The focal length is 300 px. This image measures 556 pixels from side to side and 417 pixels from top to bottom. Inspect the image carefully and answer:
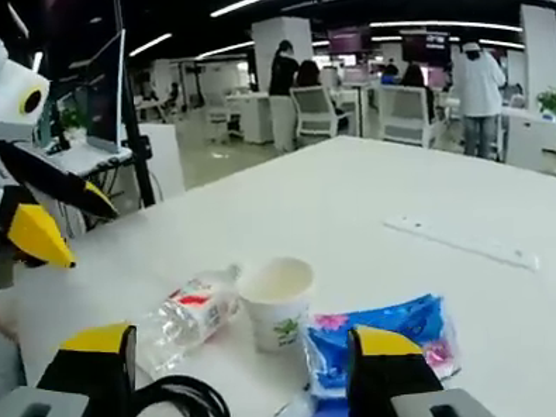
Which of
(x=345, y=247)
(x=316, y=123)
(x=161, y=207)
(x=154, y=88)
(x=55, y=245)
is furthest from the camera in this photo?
(x=154, y=88)

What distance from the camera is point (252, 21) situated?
498.5cm

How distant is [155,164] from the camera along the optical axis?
1951 mm

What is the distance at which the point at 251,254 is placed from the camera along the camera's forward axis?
0.45m

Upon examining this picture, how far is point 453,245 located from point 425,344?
254mm

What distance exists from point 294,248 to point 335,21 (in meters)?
6.00

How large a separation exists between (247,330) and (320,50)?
610.3 centimetres

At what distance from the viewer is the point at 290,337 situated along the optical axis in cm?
26.7

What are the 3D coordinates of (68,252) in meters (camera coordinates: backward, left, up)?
(-0.147, 0.125, -0.028)

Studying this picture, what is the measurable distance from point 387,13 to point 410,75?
11.191 feet

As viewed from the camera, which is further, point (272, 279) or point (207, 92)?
point (207, 92)

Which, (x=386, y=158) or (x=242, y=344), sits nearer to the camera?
(x=242, y=344)

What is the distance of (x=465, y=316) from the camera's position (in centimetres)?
28.9

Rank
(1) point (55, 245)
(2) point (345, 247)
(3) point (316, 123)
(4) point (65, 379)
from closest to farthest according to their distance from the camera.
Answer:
(4) point (65, 379) → (1) point (55, 245) → (2) point (345, 247) → (3) point (316, 123)

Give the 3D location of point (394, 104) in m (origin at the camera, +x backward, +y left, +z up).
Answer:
(-2.418, -1.069, 0.903)

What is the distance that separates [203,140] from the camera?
4.77 meters

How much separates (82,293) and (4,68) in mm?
337

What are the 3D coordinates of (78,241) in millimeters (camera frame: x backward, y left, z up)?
(-504, 401, -71)

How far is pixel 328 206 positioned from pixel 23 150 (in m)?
0.52

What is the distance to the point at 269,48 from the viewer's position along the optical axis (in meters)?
5.05

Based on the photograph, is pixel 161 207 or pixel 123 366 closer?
pixel 123 366

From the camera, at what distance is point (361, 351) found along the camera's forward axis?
0.09 metres

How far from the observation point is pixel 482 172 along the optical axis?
27.98 inches
